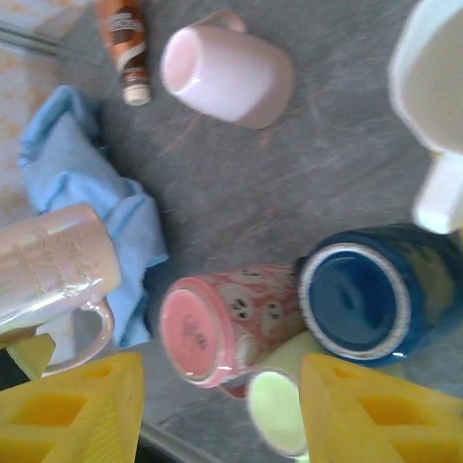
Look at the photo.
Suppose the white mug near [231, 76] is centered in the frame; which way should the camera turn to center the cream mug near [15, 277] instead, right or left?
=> left
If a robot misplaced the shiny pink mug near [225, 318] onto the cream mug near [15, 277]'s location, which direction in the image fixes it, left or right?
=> right
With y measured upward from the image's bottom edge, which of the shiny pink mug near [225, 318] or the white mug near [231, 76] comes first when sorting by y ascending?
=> the shiny pink mug
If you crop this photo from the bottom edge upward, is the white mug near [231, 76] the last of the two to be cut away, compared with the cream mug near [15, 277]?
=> yes
